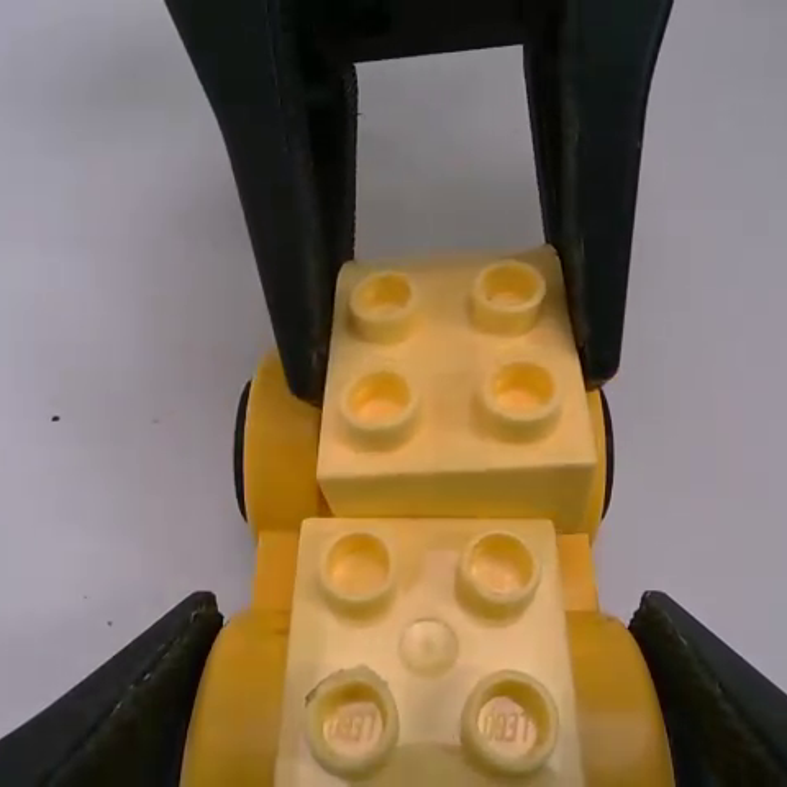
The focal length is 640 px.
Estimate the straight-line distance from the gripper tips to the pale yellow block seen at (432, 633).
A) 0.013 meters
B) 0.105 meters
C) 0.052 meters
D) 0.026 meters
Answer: D)
